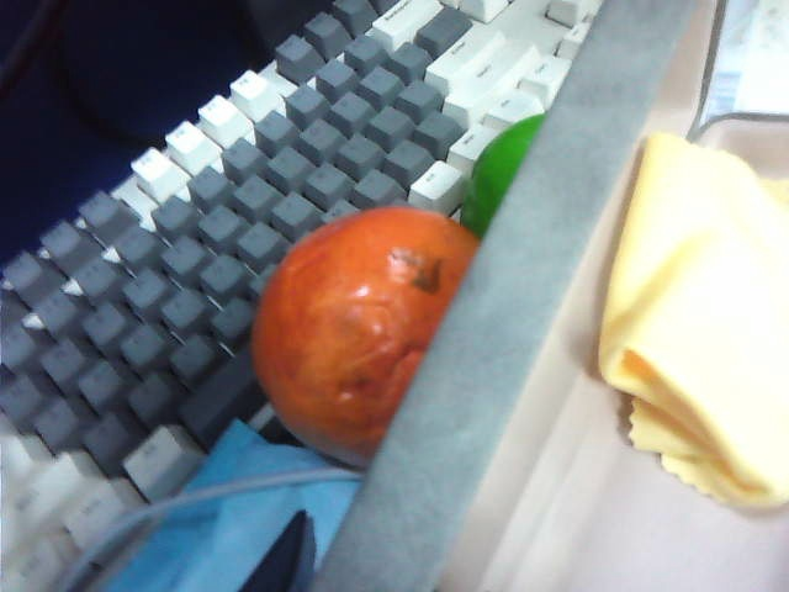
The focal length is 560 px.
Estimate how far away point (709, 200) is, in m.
0.140
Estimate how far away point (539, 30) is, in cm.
26.0
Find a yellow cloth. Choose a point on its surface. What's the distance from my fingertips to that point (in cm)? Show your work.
Where the fingertips would meet: pixel (350, 522), depth ~ 9.5 cm
Yellow cloth: pixel (694, 339), depth ~ 12.2 cm
Forward = object depth - fingertip depth = 12.2 - 9.5 = 2.7 cm
Right of the fingertips ~ 7.2 cm
Down from the fingertips ~ -2.9 cm
Straight-line distance = sqrt(forward**2 + right**2 + down**2) = sqrt(2.7**2 + 7.2**2 + (-2.9)**2) = 8.2 cm
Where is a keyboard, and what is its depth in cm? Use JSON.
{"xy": [376, 107], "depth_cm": 24.8}
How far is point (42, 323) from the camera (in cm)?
22.3
